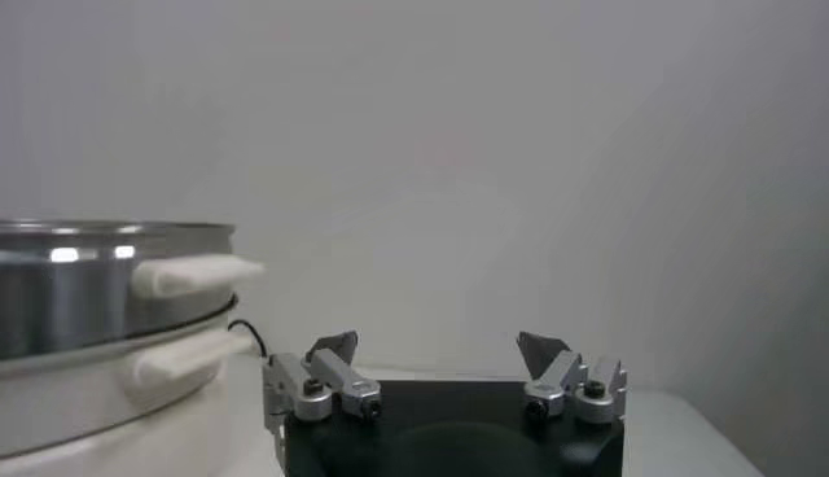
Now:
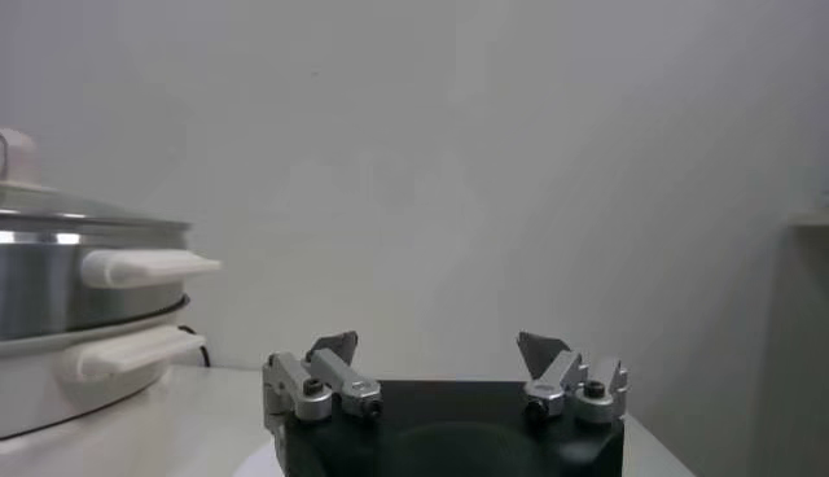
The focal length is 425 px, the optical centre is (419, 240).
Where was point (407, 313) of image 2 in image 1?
[453, 305]
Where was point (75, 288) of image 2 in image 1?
[129, 299]
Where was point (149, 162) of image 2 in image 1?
[202, 163]
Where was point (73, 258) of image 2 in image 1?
[127, 271]
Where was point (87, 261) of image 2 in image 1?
[137, 274]
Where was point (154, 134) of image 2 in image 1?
[205, 136]
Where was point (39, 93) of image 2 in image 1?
[104, 104]
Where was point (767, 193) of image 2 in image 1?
out of view
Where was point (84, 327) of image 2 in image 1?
[141, 333]
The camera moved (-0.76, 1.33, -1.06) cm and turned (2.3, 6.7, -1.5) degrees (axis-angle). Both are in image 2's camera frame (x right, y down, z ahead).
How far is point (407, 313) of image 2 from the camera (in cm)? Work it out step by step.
Same point in image 1: (453, 305)
Lens distortion: small
Without the rotation = (453, 305) rotated by (-2.3, -6.7, 1.5) degrees = (401, 323)
Parallax in y = 323 - 313 = 10 px
Pixels from centre = 323 - 240 = 83 px
Depth = (focal length × move down - pixels from centre × move ahead) / parallax = (425 × 1.33 - 83 × (-1.06)) / 10 = (565.25 - (-87.98)) / 10 = 653.23 / 10 = 65.3 cm
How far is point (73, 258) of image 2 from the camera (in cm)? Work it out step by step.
Same point in image 1: (127, 271)
Lens distortion: small
Without the rotation = (127, 271) rotated by (-2.3, -6.7, 1.5) degrees = (45, 283)
Parallax in x = 45 - 73 = -28 px
Pixels from centre = 45 - 419 = -374 px
Depth = (focal length × move right - pixels from centre × move ahead) / parallax = (425 × (-0.76) - (-374) × (-1.06)) / (-28) = (-323 - 396.44) / (-28) = -719.44 / (-28) = 25.7 cm
